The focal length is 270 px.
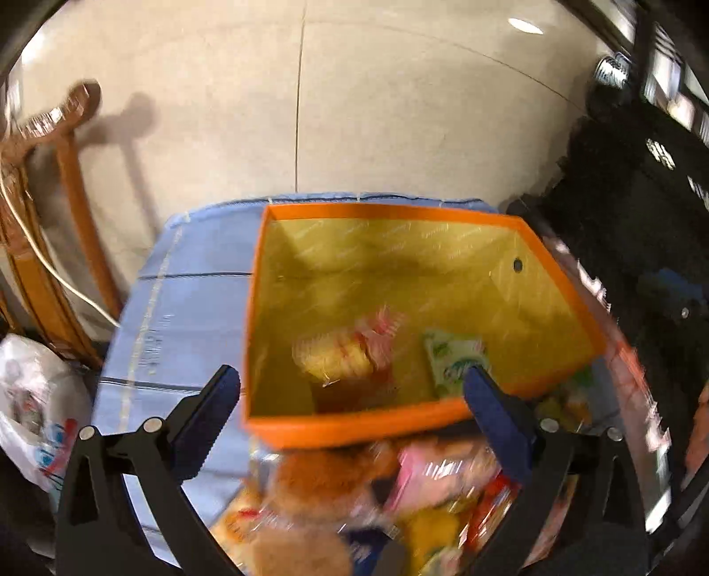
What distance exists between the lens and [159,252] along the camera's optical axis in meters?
0.345

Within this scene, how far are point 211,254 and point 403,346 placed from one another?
287 mm

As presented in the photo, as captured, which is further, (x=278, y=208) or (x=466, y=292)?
(x=466, y=292)

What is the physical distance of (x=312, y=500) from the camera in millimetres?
138

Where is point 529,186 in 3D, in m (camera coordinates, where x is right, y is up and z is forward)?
(0.361, 0.216, 0.438)

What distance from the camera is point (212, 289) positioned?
1.027 ft

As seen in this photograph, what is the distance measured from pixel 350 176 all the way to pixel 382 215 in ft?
0.536

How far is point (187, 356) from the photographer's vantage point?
0.251 m

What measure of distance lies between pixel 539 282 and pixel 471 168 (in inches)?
9.53

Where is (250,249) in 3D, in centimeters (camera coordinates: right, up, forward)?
(-14.4, 6.1, 36.3)

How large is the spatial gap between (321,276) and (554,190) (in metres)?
0.415

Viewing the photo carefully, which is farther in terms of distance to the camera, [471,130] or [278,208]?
[471,130]

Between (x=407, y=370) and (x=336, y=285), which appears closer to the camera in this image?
(x=407, y=370)

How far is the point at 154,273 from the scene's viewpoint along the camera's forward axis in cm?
31.7

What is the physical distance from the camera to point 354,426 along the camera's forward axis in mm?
143

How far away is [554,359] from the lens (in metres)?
0.252

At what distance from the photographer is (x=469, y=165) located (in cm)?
40.5

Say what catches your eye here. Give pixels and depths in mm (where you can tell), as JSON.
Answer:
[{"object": "white cable", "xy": [42, 258]}, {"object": "white plastic bag", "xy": [31, 398]}, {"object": "tiled wall", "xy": [376, 110], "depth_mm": 326}, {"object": "orange box", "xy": [354, 427], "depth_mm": 147}, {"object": "blue cloth", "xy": [186, 288], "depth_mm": 308}]
